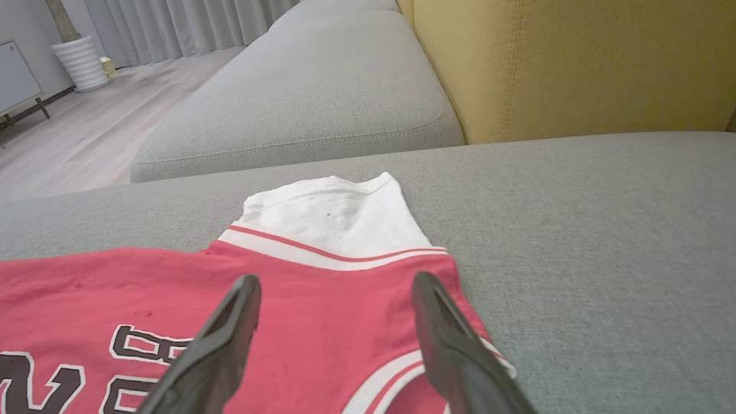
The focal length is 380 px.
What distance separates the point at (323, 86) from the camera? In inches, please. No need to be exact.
Roughly 27 inches.
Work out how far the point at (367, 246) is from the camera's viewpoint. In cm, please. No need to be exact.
Roughly 25 centimeters.
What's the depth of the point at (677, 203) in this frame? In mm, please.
Roughly 281 millimeters.
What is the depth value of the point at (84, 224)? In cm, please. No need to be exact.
Roughly 34 centimeters.
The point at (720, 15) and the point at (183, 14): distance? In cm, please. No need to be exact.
Roughly 404 centimeters.
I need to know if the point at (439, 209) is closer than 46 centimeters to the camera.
Yes.
